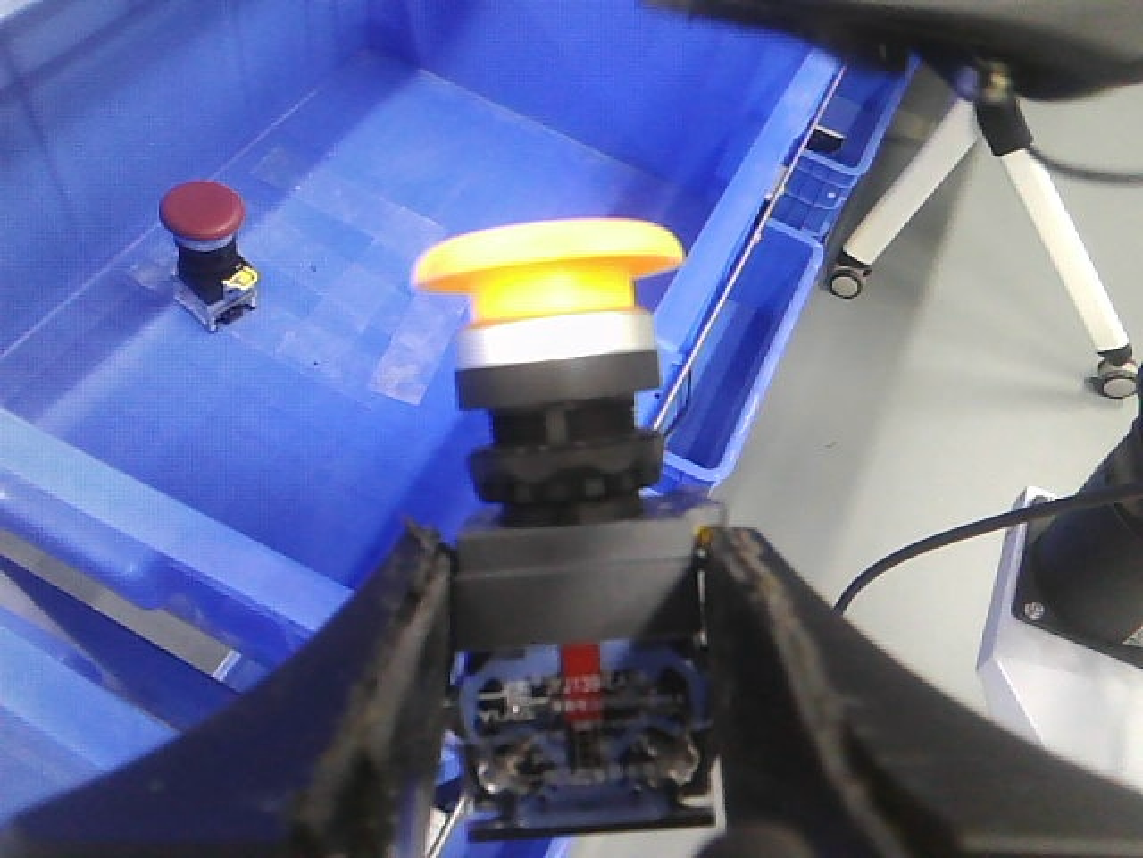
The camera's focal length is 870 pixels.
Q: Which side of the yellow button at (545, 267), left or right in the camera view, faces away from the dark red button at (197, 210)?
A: Right.
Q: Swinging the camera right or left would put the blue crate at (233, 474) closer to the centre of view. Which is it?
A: Left.
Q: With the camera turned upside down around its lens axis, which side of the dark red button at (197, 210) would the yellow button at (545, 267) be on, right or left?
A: Left.
